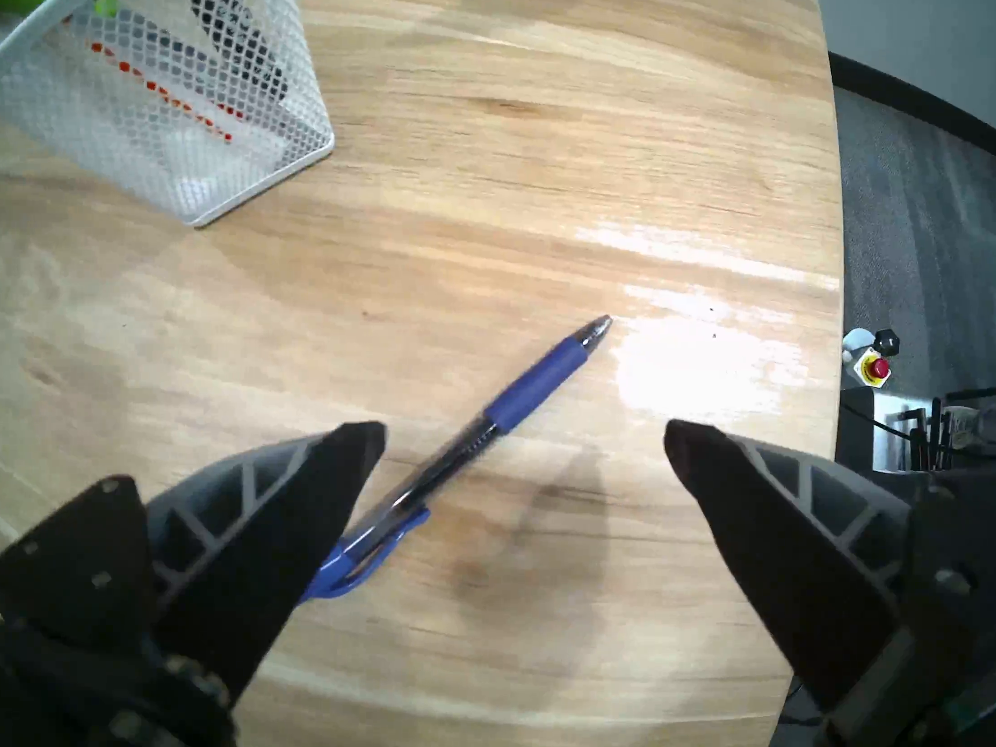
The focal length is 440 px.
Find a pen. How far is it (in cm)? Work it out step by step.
Pixel: (485, 430)
Opposite edges: (312, 598), (593, 320)
Size in pixels = sqrt((593 - 312)**2 + (598 - 320)**2) = 395 px
True size ~ 12.8 cm
Depth = focal length * true size / size in pixels = 440 * 12.8 / 395 = 14.3 cm
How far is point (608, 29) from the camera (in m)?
0.207
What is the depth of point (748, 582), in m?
0.075
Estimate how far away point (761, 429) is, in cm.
15.4
